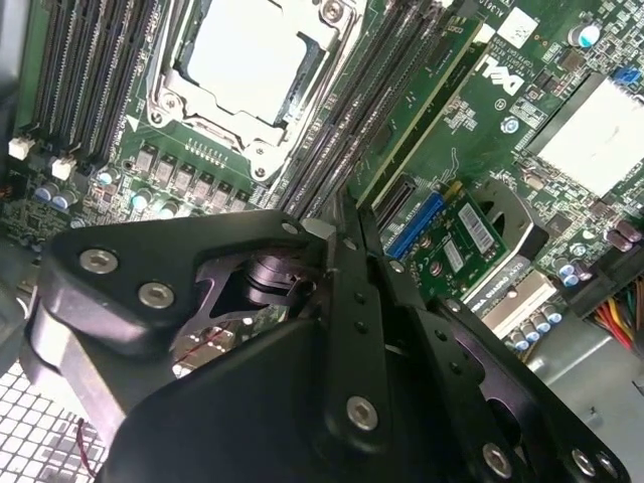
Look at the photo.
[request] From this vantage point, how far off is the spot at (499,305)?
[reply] Around 24.3 cm
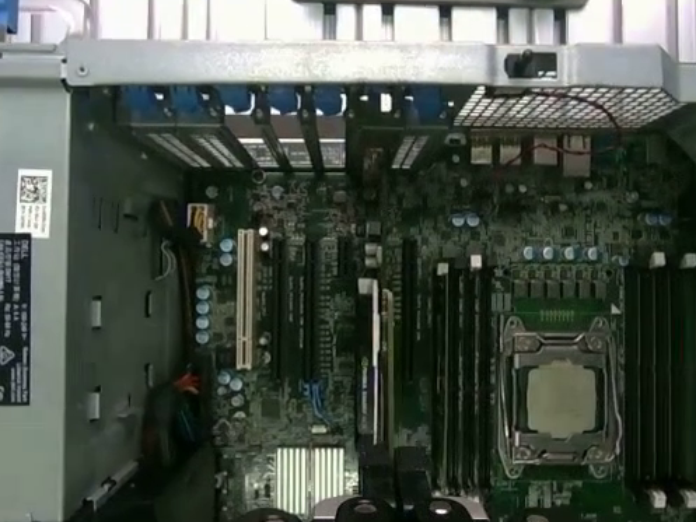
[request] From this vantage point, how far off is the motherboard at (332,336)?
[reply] Around 35.1 cm
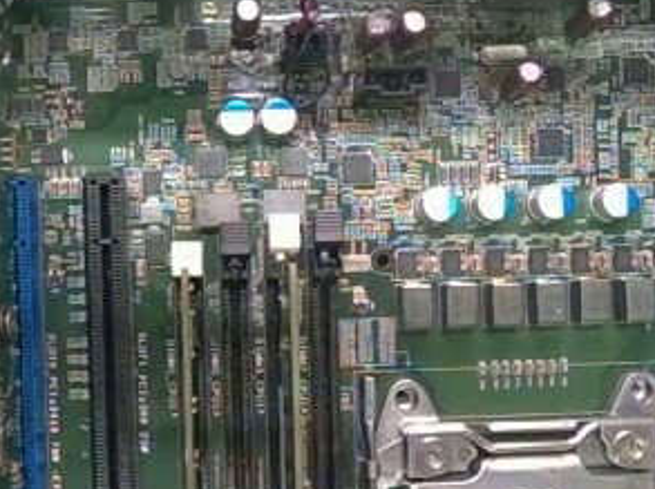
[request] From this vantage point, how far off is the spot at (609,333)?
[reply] Around 21.4 cm
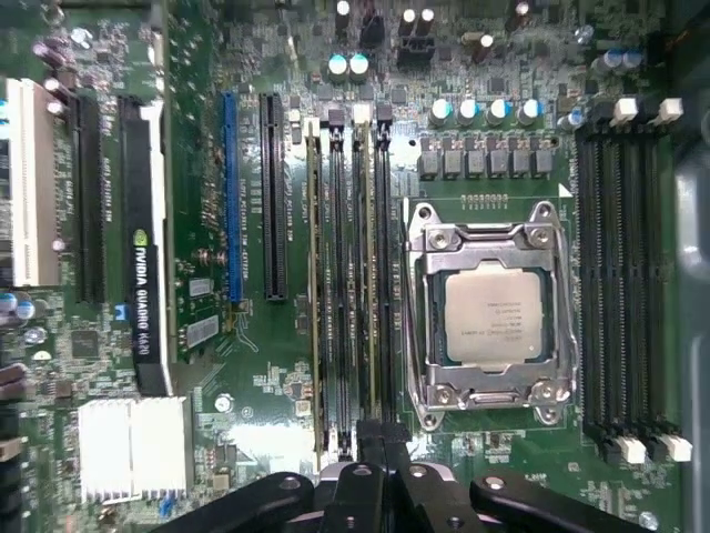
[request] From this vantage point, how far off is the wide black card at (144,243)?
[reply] Around 12.8 cm
